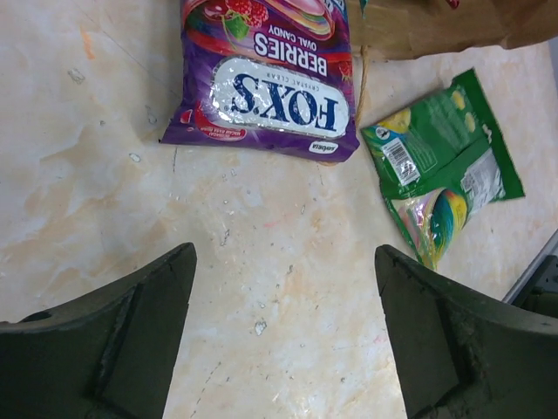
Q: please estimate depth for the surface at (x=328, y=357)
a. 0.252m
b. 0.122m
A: a
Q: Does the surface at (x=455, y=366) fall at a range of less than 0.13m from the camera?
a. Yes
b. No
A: a
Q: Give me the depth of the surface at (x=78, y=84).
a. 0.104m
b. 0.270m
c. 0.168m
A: c
